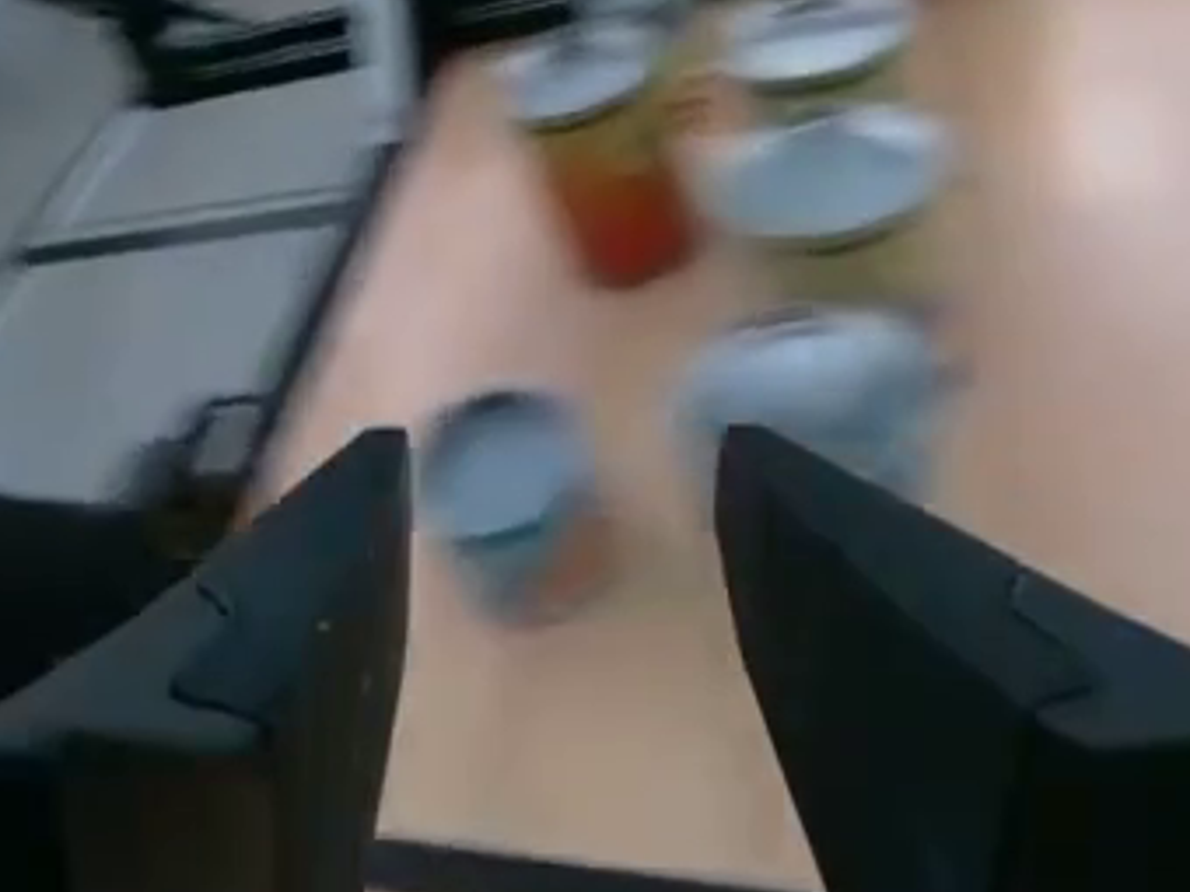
If you measured the can at (582, 78) with a tape, what would you get along its longest side? Answer in a sentence. Answer: In the real world, the longest dimension of the can at (582, 78) is about 114 millimeters.
teleop here, will the can at (582, 78) fit between the pads at 73 millimeters open? (yes/no) Answer: Yes.
